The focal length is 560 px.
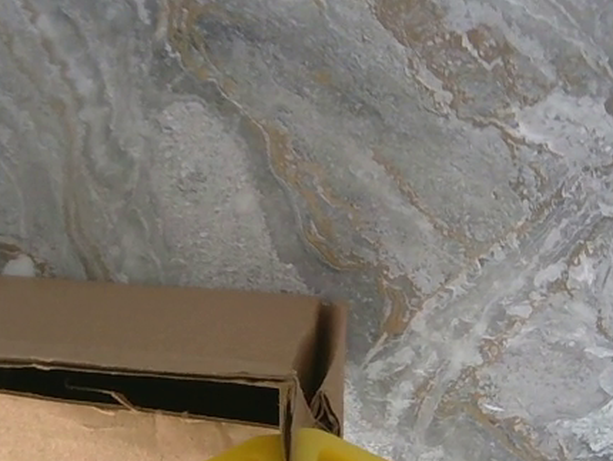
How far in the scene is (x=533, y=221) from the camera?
10.95 inches

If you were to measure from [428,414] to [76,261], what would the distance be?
7.81 inches

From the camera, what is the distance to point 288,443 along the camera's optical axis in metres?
0.084

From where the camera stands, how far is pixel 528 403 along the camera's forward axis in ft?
0.901

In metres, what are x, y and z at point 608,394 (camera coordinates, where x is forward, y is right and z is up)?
(0.273, 0.146, -0.080)

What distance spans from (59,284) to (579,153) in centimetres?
26.7

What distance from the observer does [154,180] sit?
0.289 m

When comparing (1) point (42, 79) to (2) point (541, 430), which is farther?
(1) point (42, 79)

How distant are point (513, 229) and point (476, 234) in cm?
1.8

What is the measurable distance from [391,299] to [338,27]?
14.0 centimetres

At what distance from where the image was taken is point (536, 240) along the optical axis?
0.911ft

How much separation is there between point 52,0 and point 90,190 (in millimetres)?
105

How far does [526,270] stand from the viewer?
10.92 inches

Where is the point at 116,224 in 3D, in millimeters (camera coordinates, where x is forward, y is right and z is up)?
(289, -100, 3)

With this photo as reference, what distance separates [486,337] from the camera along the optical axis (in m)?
0.277

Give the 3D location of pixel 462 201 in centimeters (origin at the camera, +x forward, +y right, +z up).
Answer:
(28.0, 7.7, 1.4)

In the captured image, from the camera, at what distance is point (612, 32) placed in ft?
0.918

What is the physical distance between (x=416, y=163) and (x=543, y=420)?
141 mm

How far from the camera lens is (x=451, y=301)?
0.914 feet
